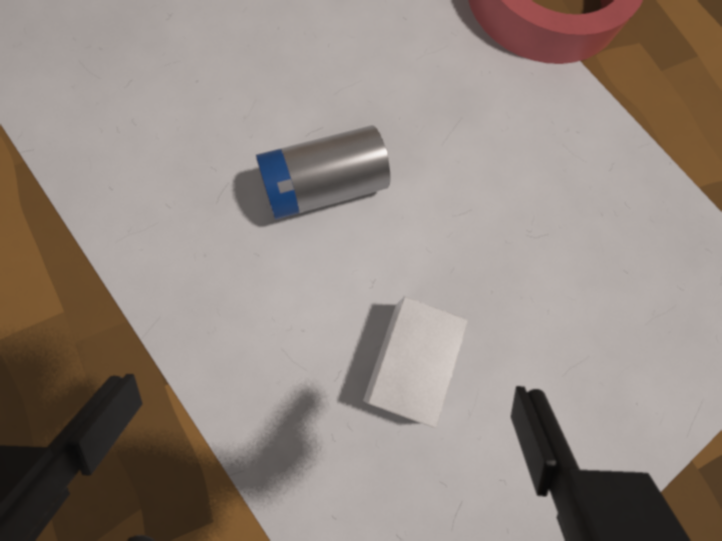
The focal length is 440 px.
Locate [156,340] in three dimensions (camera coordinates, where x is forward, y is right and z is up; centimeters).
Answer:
(21.4, -9.9, -3.4)

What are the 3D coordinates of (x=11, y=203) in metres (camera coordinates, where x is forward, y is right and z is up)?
(0.225, -0.179, 0.034)

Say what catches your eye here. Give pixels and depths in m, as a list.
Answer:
- block [416, 362]: 0.196 m
- battery [324, 170]: 0.208 m

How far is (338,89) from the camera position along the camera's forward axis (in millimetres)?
255

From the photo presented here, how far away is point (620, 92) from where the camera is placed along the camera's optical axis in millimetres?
271

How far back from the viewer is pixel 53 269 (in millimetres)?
219

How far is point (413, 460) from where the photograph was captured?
0.688 ft

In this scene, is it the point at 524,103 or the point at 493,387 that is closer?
the point at 493,387

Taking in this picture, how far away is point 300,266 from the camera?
228 millimetres

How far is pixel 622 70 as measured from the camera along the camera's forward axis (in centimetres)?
27.6

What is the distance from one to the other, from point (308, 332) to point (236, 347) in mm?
36

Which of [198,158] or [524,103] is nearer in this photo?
[198,158]

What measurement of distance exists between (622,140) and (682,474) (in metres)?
0.18

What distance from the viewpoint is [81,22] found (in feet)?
0.83

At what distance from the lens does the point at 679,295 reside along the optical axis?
9.49 inches

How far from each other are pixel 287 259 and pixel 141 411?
0.10 meters

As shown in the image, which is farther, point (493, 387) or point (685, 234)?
point (685, 234)

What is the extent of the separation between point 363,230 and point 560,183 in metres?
0.12
